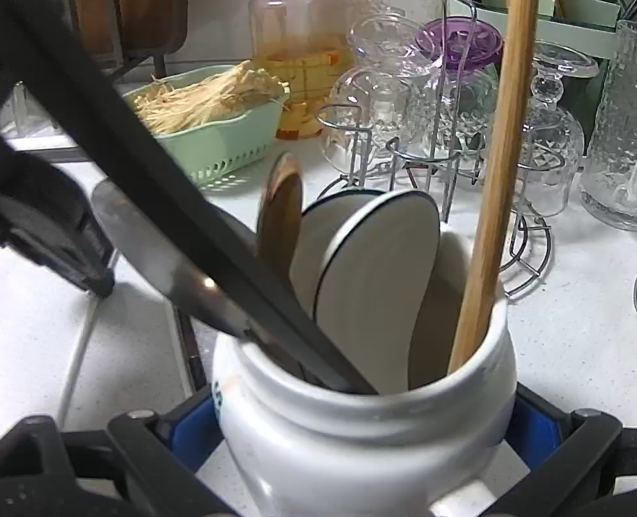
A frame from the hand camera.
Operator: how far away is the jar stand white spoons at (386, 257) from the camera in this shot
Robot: 10.5cm
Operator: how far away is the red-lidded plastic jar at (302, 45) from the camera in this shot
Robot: 39.4cm
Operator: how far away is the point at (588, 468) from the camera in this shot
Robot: 6.3cm
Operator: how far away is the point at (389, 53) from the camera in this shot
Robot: 27.5cm
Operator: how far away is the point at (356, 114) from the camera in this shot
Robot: 30.1cm
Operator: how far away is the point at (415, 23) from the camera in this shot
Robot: 34.6cm
